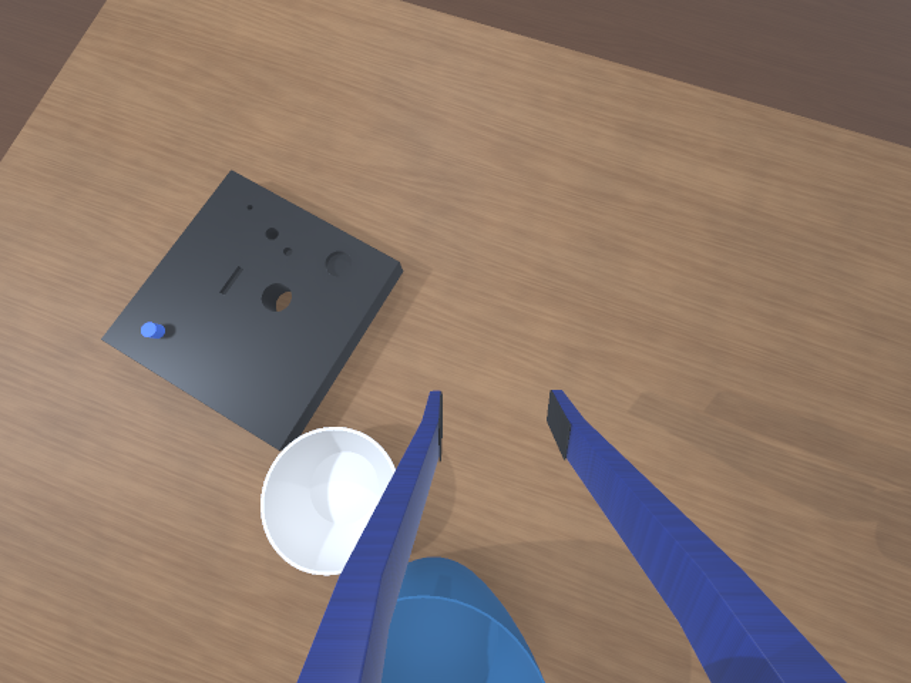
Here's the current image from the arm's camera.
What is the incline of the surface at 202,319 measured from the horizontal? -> 0°
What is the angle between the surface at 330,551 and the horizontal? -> 55°
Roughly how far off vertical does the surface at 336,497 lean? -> 90°
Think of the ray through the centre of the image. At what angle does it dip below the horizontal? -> 80°
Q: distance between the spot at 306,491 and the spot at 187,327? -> 16.2cm
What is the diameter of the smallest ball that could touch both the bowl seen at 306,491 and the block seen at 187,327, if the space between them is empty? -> 0.7cm
